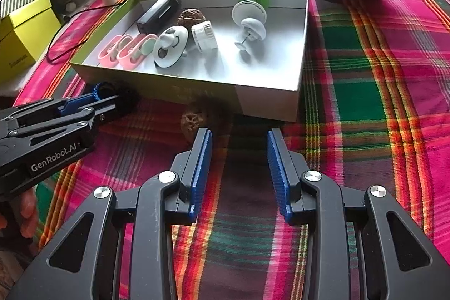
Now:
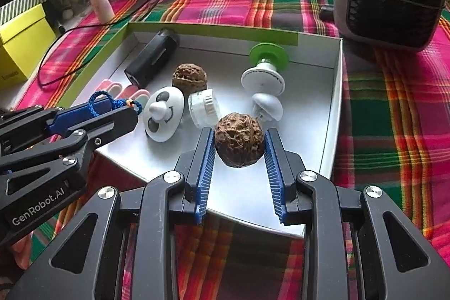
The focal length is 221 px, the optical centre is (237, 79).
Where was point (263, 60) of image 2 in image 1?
[248, 0]
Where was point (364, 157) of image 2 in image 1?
[337, 62]
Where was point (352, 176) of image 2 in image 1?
[329, 74]
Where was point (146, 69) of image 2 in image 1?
[153, 22]
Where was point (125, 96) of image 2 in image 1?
[134, 43]
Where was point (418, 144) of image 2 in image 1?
[388, 56]
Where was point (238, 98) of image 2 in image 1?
[231, 32]
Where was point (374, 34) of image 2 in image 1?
out of view
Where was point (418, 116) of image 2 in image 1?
[383, 36]
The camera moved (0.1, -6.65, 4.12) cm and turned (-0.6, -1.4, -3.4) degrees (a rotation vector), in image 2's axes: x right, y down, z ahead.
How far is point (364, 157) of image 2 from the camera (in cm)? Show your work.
Same point in image 1: (337, 62)
Lens distortion: too large to triangulate
Estimated depth: about 12.9 cm
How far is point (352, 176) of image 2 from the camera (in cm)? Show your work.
Same point in image 1: (329, 74)
Lens distortion: too large to triangulate
Estimated depth: about 12.3 cm
